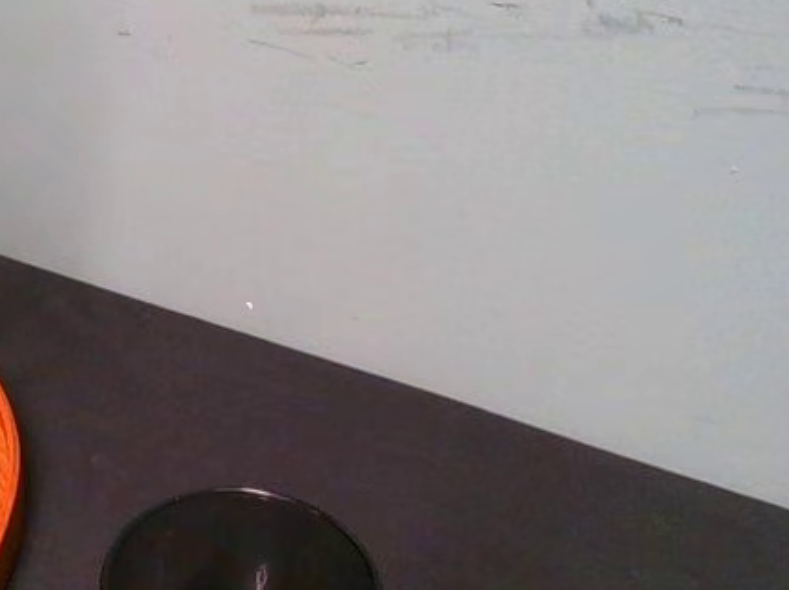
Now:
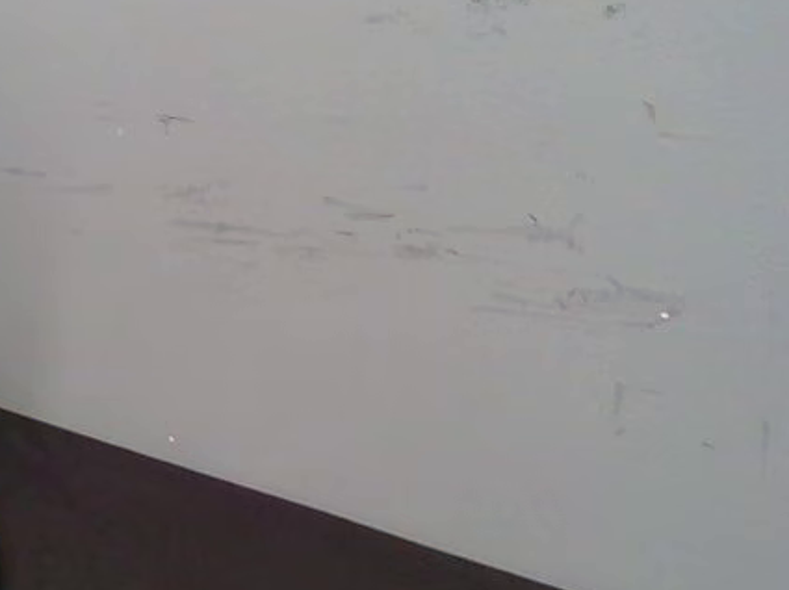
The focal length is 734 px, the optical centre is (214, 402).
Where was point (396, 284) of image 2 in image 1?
[576, 81]
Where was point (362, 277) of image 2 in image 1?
[525, 72]
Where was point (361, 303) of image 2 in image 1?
[519, 112]
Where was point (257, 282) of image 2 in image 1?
[368, 90]
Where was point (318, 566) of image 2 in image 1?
[443, 472]
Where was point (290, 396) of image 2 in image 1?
[407, 248]
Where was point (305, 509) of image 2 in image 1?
[420, 395]
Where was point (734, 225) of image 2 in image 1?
out of view
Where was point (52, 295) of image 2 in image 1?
[99, 123]
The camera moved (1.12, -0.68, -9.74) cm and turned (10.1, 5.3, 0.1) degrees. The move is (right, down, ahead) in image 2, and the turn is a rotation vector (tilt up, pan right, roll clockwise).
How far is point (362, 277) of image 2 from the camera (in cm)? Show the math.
In image 1: (525, 72)
Lens distortion: small
Corrected for the turn = (525, 72) rotated by (-10.1, -5.3, -0.1) degrees = (432, 225)
Parallax in x = 432 - 362 = 70 px
Pixels from centre = 432 - 214 = 218 px
Depth = (focal length * move right - pixels from centre * move ahead) / parallax = (734 * 1.12 - 218 * (-9.74)) / 70 = (822.08 - (-2123.32)) / 70 = 2945.4 / 70 = 42.1 cm
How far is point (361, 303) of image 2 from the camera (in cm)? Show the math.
In image 1: (519, 112)
Lens distortion: small
Corrected for the turn = (519, 112) rotated by (-10.1, -5.3, -0.1) degrees = (429, 260)
Parallax in x = 429 - 361 = 68 px
Pixels from centre = 429 - 214 = 215 px
Depth = (focal length * move right - pixels from centre * move ahead) / parallax = (734 * 1.12 - 215 * (-9.74)) / 68 = (822.08 - (-2094.1)) / 68 = 2916.18 / 68 = 42.9 cm
